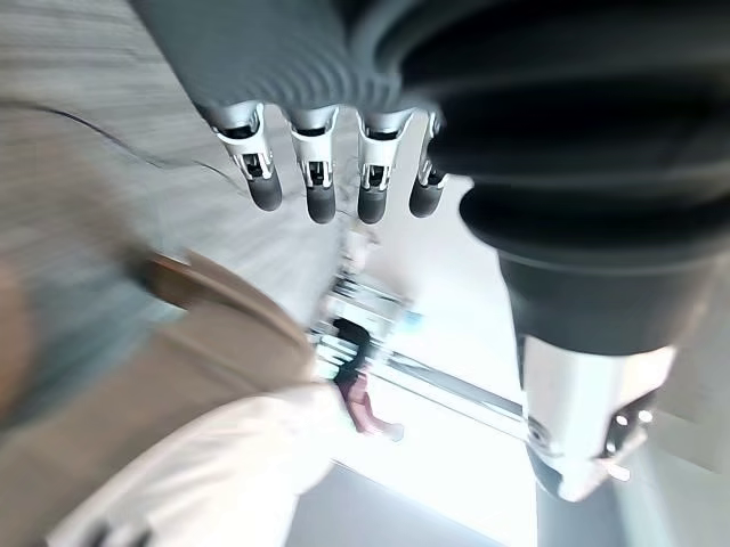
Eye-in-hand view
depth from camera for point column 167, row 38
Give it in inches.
Around 2.7 in
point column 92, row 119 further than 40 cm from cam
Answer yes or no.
Yes
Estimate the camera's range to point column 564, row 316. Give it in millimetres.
Around 90 mm
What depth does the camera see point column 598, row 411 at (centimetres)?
Around 10.6 cm
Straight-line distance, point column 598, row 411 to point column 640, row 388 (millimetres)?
Around 15 mm
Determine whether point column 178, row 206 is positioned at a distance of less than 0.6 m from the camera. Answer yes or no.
No
